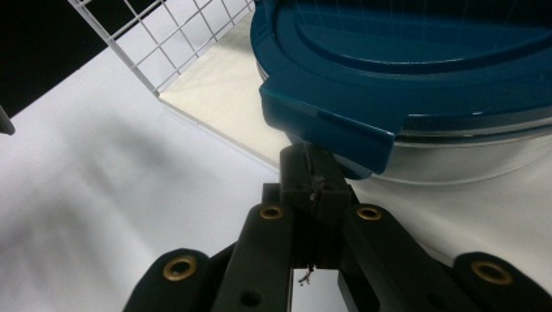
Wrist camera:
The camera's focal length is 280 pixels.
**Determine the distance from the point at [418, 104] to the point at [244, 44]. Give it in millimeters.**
Going straight from the point at [418, 104] to the point at [244, 44] covers 211 millimeters.

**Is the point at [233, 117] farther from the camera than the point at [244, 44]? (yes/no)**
no

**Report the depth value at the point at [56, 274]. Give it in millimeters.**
In camera coordinates, the point at [56, 274] has a depth of 187 millimeters.

